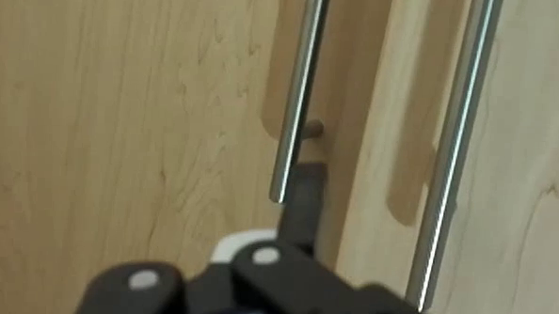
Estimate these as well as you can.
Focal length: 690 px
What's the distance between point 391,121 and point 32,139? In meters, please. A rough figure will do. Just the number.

0.27

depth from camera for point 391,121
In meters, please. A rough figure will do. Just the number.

0.37

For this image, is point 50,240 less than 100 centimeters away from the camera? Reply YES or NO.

YES

